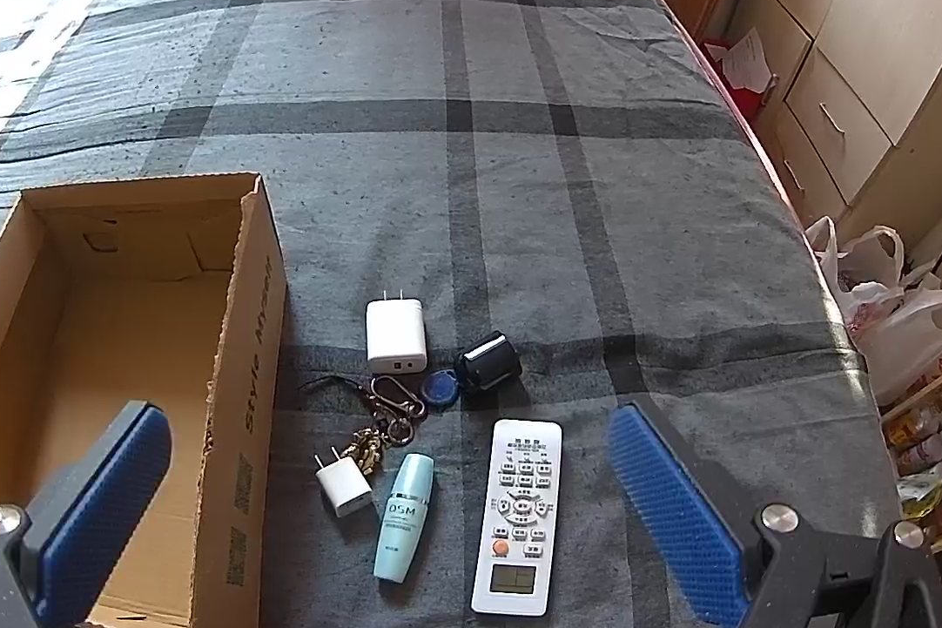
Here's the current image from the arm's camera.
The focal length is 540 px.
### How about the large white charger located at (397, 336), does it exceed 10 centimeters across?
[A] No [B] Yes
A

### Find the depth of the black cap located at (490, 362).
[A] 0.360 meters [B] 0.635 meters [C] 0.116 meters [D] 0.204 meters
A

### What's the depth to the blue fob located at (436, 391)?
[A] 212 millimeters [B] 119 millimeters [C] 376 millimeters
C

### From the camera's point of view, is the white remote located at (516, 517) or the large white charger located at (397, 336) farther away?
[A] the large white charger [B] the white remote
A

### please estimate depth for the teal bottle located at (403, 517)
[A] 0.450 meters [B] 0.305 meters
B

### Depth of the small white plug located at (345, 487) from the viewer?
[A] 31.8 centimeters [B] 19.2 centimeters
A

